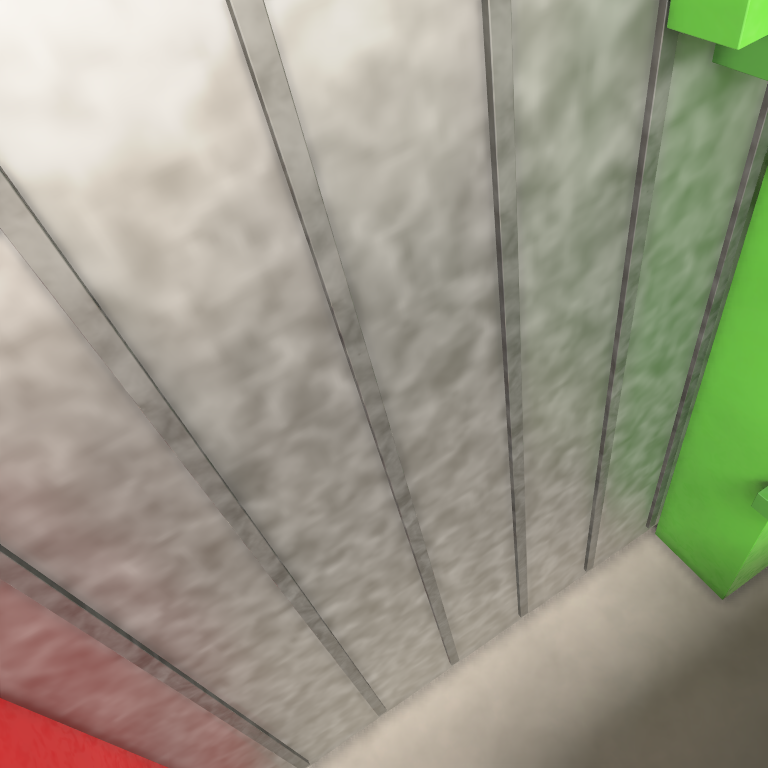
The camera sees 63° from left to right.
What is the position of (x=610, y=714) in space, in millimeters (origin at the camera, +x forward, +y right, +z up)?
(1716, 616, -899)

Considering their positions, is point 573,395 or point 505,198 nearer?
point 505,198

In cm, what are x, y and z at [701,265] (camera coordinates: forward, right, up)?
(116.4, 58.6, 21.9)

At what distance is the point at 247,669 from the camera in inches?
48.56

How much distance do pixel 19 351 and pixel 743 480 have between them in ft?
4.955

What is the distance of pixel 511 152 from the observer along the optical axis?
750 millimetres

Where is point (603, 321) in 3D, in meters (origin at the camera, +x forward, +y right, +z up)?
(1.111, 0.386, 0.110)

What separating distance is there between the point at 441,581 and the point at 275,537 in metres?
0.572

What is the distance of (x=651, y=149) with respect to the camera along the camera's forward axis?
0.875 meters

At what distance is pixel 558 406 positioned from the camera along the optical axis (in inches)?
47.94

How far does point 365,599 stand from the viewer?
4.286 feet

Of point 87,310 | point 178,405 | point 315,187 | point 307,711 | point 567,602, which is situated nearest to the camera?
point 87,310

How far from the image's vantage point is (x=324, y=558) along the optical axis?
3.690ft

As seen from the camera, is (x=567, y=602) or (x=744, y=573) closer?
(x=744, y=573)

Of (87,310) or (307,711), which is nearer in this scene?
(87,310)

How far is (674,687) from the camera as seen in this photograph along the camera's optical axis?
1729 mm

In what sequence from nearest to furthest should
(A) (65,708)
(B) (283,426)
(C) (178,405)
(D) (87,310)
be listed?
(D) (87,310) → (C) (178,405) → (B) (283,426) → (A) (65,708)

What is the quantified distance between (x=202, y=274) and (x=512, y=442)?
720 millimetres

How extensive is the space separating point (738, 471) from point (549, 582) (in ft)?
2.050

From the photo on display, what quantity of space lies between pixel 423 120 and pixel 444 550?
0.936 m

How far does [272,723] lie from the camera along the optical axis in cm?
145.5

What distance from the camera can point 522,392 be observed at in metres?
1.119

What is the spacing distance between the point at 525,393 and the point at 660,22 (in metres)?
0.589
